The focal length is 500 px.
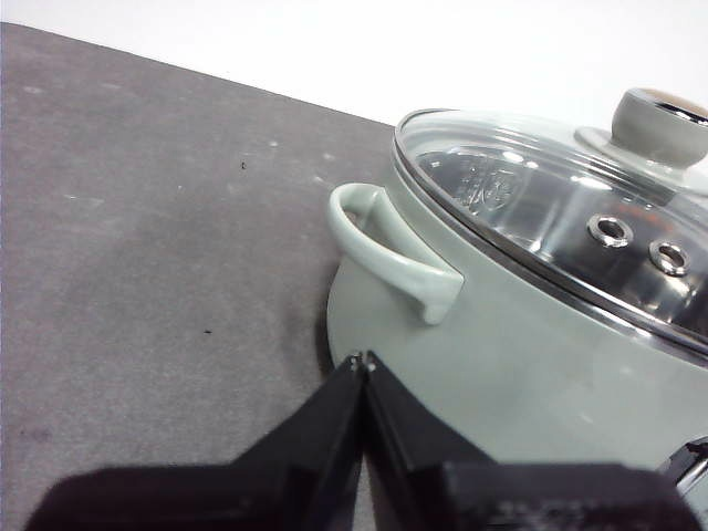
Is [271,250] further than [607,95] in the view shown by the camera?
No

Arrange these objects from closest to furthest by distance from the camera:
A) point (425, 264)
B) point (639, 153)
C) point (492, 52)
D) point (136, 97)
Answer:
point (425, 264) → point (639, 153) → point (136, 97) → point (492, 52)

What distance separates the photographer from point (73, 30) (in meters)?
0.67

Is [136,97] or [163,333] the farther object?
[136,97]

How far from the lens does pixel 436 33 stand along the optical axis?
0.71 metres

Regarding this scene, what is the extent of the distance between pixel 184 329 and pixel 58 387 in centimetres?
7.0

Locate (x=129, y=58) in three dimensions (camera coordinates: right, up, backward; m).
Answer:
(-0.303, 0.272, -0.658)

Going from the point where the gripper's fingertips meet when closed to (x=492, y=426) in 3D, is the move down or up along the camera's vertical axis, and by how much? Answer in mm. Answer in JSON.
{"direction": "down", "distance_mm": 36}

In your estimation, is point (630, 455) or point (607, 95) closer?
point (630, 455)

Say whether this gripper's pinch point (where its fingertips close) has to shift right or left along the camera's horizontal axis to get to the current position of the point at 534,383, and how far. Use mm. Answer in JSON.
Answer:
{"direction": "right", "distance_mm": 62}

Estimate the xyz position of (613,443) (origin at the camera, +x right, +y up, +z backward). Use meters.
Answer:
(0.088, -0.062, -0.177)

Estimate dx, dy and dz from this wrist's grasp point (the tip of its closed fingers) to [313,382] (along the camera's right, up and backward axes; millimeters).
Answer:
(-27, -38, -148)

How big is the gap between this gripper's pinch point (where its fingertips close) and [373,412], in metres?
0.03

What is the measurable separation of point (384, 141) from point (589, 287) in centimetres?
55.9

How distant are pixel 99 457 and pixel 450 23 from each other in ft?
2.26

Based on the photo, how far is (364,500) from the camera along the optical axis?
0.23 meters

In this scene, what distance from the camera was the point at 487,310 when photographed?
0.18 m

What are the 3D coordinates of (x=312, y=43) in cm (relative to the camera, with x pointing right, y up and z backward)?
(-7.0, 31.1, -70.5)

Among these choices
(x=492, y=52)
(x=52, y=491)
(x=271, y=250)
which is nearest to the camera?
(x=52, y=491)

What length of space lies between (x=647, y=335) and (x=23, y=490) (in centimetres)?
23.2

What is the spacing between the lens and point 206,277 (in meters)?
0.33

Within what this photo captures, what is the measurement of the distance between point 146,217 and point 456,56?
53.9cm

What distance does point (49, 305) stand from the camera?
0.891 ft

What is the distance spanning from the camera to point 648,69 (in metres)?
0.76

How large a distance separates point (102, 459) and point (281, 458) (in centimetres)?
17.1

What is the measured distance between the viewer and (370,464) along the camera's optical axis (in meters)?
0.11

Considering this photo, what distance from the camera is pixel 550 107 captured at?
2.577ft
